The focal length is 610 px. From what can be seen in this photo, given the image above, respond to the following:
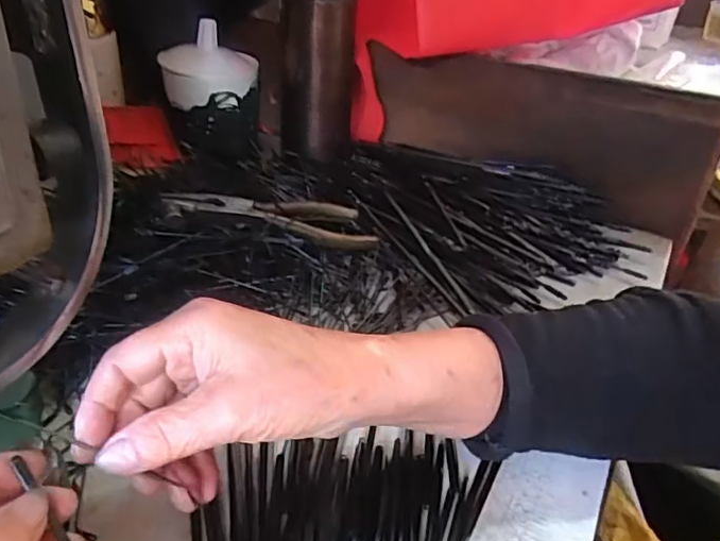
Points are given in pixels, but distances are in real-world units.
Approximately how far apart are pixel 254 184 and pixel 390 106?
0.200 meters

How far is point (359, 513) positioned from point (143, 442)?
0.366ft

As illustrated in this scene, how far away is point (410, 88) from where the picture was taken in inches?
23.70

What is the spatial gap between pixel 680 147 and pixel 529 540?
14.75 inches

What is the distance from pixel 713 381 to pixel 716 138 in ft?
0.916

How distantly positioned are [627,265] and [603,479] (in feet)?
0.745

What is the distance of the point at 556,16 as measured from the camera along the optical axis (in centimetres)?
60.8

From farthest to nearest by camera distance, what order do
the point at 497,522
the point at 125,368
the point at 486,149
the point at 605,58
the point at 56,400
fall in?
the point at 605,58 → the point at 486,149 → the point at 56,400 → the point at 497,522 → the point at 125,368

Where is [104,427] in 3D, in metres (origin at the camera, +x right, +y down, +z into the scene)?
(-0.104, 0.064, 0.240)

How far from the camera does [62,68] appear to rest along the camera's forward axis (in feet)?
0.689

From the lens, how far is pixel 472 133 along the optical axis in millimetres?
602

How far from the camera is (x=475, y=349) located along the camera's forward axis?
27.8cm

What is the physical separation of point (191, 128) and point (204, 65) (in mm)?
57

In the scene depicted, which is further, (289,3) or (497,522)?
(289,3)

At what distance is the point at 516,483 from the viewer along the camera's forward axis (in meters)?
0.314

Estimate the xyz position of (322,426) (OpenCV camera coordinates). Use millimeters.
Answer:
(-15, 62, 242)

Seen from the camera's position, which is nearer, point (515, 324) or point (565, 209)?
point (515, 324)

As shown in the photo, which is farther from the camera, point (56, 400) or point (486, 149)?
point (486, 149)

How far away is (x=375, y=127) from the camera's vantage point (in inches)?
24.01

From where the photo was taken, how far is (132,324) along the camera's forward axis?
1.120 feet

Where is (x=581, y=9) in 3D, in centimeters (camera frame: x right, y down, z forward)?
(21.3, -25.4, 62.4)

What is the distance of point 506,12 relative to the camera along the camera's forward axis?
0.580 meters

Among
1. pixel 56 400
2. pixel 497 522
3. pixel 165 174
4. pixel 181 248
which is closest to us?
pixel 497 522
